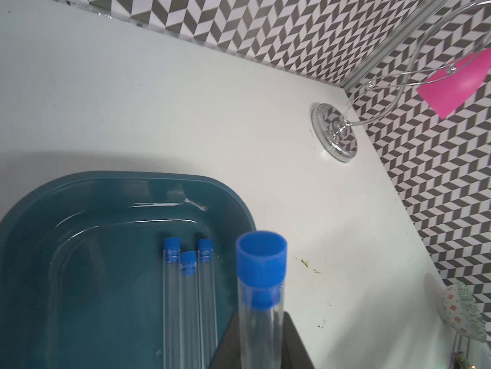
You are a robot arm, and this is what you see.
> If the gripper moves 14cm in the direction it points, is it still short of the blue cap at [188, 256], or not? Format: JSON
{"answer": false}
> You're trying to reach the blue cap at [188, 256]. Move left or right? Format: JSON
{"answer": "left"}
